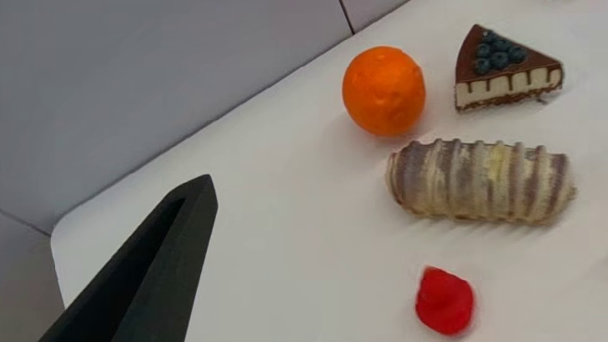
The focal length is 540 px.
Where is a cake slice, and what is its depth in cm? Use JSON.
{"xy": [506, 72], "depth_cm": 46.2}
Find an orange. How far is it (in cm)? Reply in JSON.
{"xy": [384, 93], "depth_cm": 45.8}
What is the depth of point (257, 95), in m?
0.584
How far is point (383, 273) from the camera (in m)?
0.456
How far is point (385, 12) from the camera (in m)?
0.589
